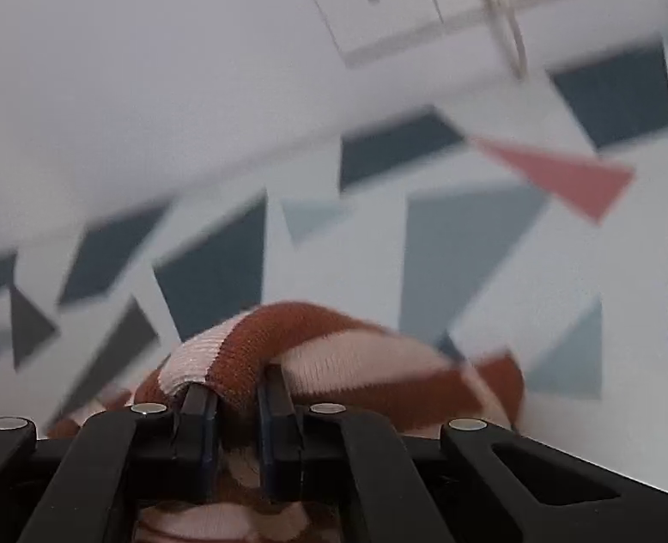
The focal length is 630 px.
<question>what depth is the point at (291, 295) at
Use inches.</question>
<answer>17.0 inches</answer>
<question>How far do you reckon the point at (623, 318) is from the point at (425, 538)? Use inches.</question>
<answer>11.5 inches</answer>
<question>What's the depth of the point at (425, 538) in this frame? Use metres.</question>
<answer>0.065 metres</answer>
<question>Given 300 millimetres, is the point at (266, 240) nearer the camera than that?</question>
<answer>No</answer>
